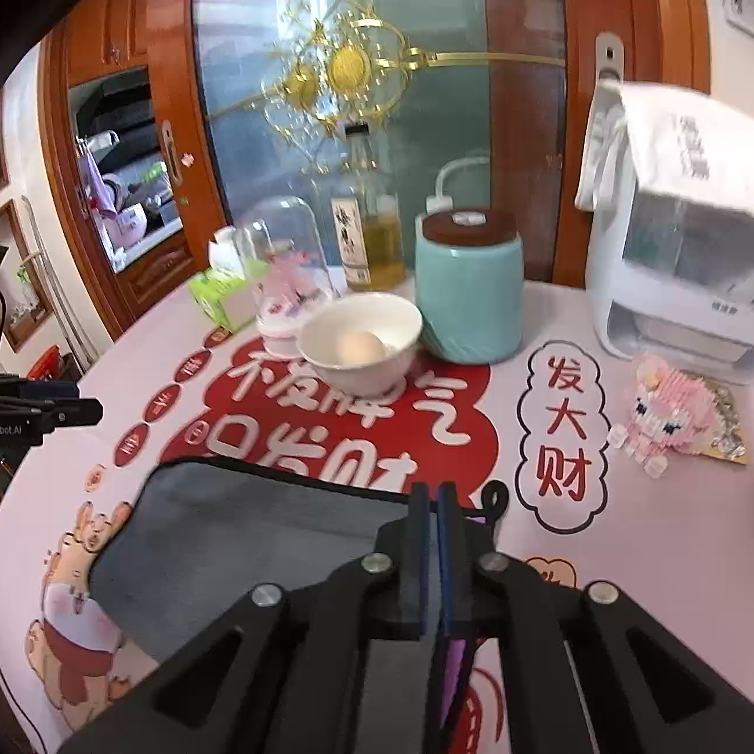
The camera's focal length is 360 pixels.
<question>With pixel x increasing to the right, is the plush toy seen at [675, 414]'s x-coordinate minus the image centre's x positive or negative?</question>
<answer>positive</answer>
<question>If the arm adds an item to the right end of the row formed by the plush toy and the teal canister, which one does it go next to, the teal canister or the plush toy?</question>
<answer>the plush toy</answer>
